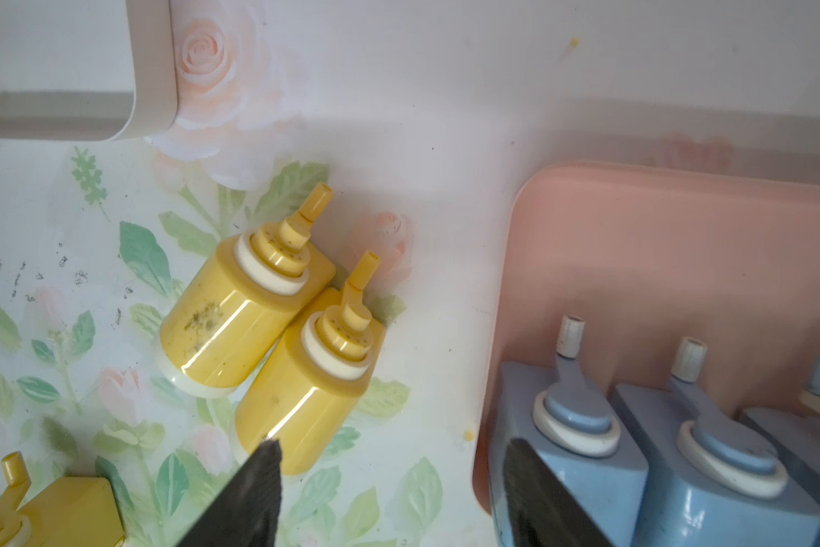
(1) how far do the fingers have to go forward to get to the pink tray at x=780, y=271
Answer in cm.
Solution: 11.1cm or so.
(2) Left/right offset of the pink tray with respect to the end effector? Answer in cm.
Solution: 20.5cm right.
